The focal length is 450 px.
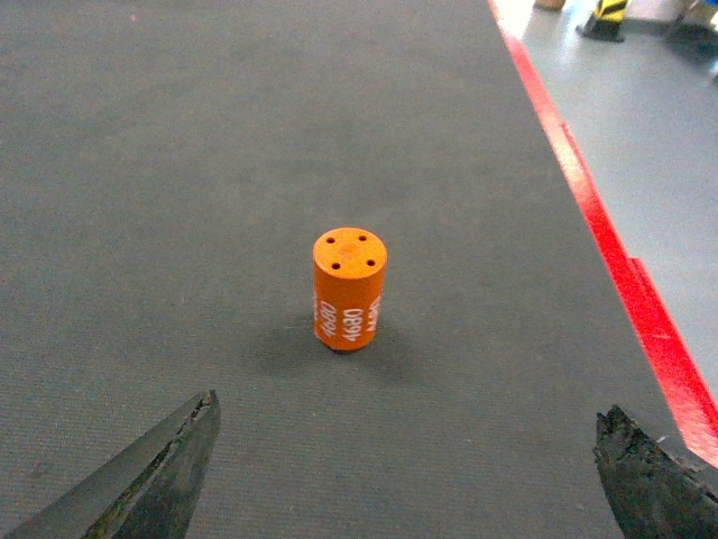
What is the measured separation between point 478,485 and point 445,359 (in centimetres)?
8.4

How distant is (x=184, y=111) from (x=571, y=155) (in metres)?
0.466

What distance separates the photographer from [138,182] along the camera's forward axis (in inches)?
16.81

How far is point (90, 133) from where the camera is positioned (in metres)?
0.481

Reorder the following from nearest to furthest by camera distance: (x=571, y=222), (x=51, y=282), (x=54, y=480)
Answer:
(x=54, y=480) < (x=51, y=282) < (x=571, y=222)

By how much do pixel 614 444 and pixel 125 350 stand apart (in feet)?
0.960

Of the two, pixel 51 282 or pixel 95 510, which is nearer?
pixel 95 510

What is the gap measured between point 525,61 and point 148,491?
830 millimetres

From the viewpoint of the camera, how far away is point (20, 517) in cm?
22.6

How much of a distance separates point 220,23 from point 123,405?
71.3cm

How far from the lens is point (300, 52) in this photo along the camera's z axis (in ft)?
2.274

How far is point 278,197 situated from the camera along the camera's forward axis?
0.427 metres

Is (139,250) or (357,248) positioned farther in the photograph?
(139,250)

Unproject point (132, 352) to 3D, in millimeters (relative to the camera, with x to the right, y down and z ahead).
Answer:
(-154, 48, 295)

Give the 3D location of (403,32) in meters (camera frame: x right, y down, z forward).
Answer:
(0.067, -0.441, 0.796)

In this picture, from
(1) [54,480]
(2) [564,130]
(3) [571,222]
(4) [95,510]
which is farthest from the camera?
(2) [564,130]

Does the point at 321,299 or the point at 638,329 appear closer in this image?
the point at 321,299

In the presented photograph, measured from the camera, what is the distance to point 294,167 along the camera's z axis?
46.5cm

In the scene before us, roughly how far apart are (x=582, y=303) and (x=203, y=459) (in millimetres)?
342

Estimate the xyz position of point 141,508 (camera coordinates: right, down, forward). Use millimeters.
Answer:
(-35, 36, 69)

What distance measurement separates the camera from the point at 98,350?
0.294m

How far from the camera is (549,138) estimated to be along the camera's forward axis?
563mm

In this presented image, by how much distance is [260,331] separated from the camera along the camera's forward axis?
0.314 m
